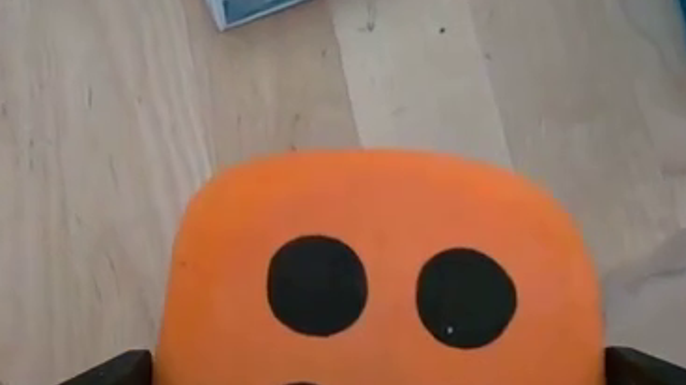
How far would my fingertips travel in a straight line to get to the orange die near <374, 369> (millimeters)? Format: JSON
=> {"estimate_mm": 13}
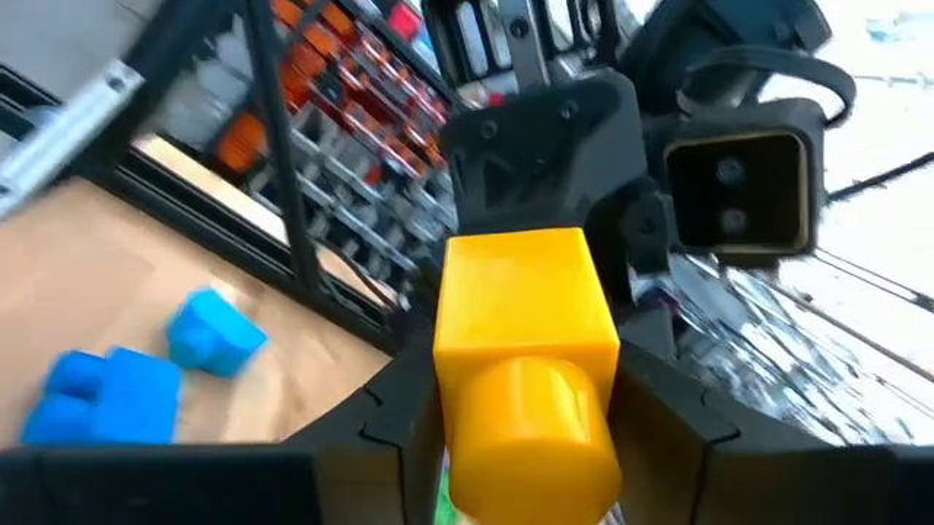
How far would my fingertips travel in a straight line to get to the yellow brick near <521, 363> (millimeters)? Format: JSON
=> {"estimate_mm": 32}
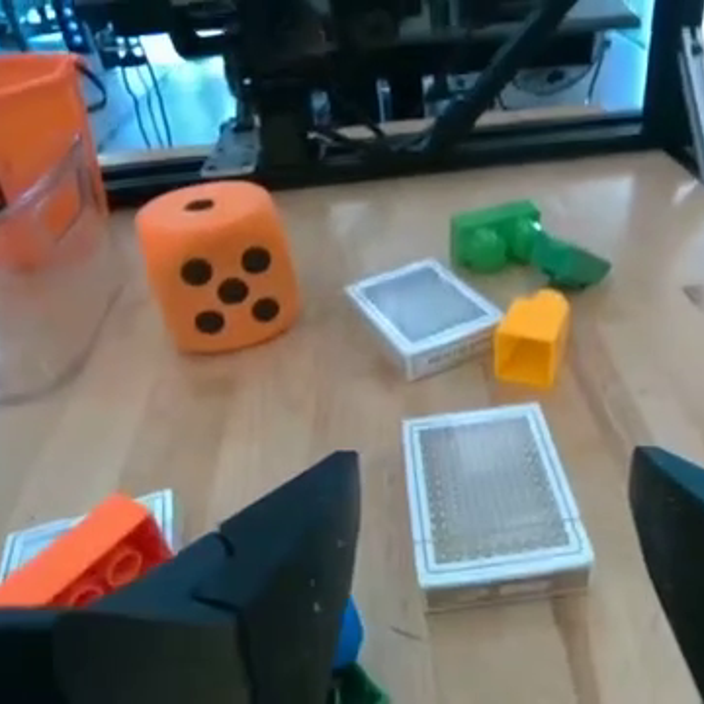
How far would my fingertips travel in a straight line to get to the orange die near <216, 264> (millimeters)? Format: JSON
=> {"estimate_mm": 284}
